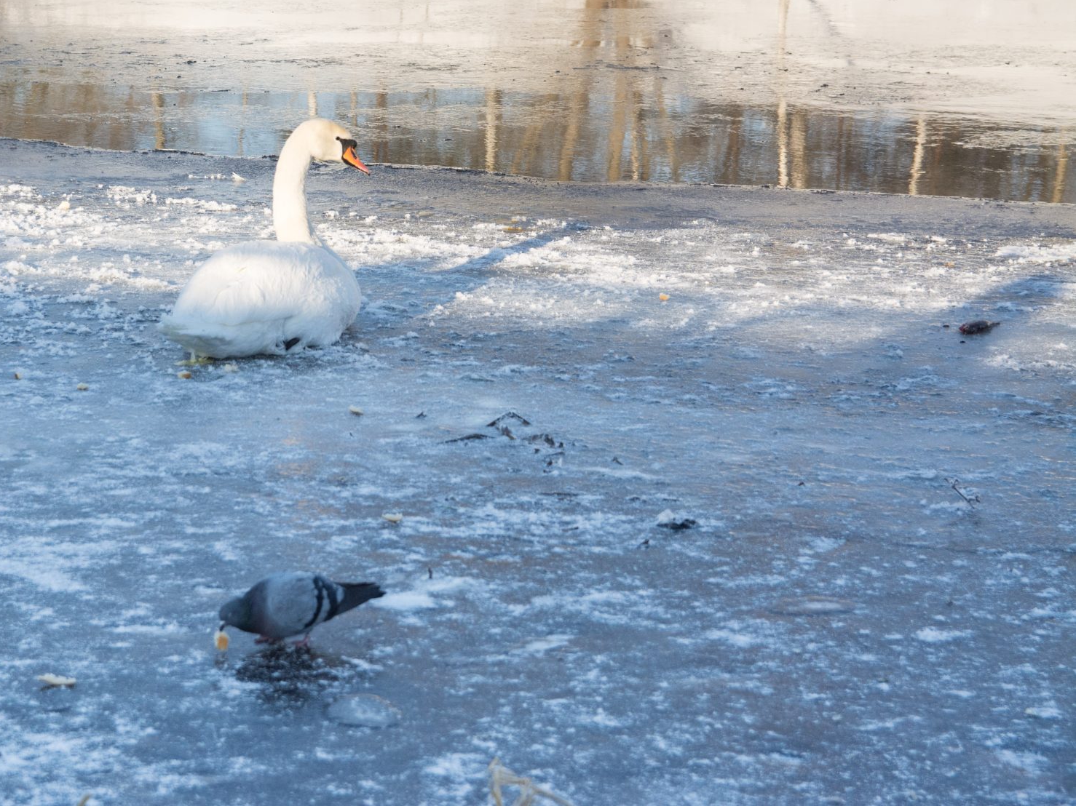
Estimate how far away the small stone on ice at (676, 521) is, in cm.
894.5
